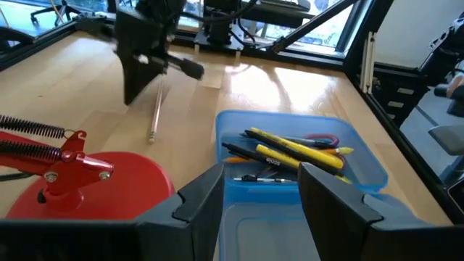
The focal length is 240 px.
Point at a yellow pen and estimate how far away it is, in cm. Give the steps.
Location: (328, 159)
Edge pixels: (251, 128), (342, 165)
Span in the image = sqrt((342 - 251)^2 + (165 - 128)^2) = 98 px
Real span: about 14.1 cm
Depth = focal length * real span / span in the image = 240 * 14.1 / 98 = 34.5 cm
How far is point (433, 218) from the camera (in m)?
0.310
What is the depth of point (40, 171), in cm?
17.7
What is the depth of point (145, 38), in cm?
29.8
